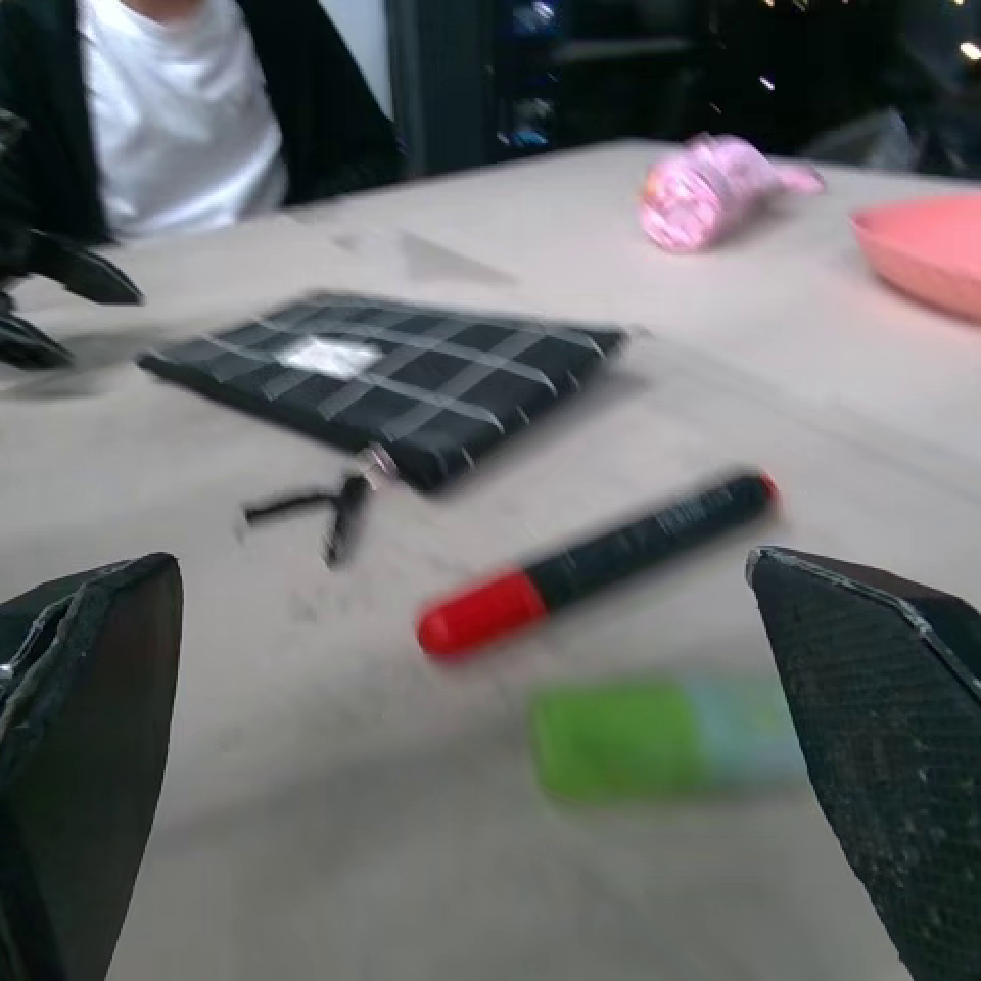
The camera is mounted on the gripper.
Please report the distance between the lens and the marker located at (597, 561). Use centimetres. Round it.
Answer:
23 centimetres
